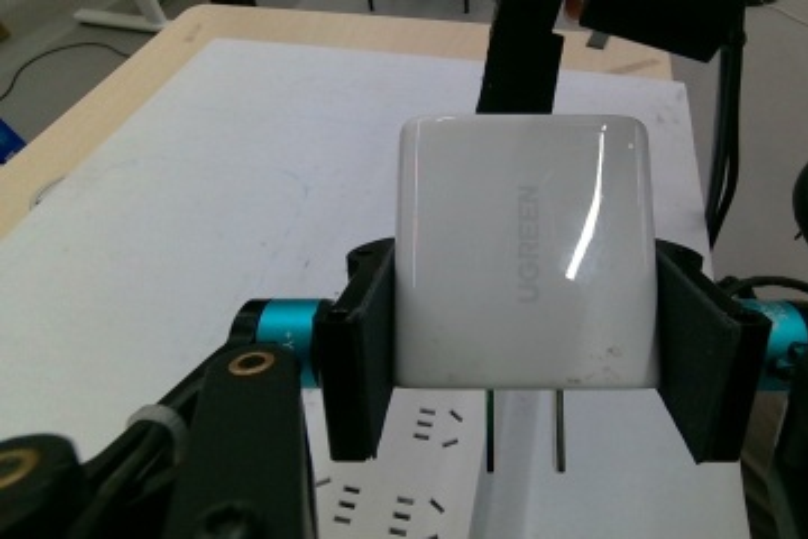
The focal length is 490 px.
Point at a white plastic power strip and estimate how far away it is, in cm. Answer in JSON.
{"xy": [400, 495], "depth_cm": 21.8}
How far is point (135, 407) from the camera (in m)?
0.27
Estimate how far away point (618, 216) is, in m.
0.09
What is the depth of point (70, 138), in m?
0.45
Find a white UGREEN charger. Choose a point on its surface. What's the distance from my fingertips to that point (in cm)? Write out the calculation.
Where the fingertips would meet: pixel (519, 278), depth ≈ 11.2 cm
White UGREEN charger: pixel (526, 284), depth ≈ 9.1 cm
Forward = object depth − fingertip depth = 9.1 − 11.2 = -2.1 cm
Right of the fingertips ≈ -0.1 cm
Down from the fingertips ≈ 0.1 cm
Total distance = √(forward² + right² + down²) = √((-2.1)² + (-0.1)² + 0.1²) = 2.1 cm
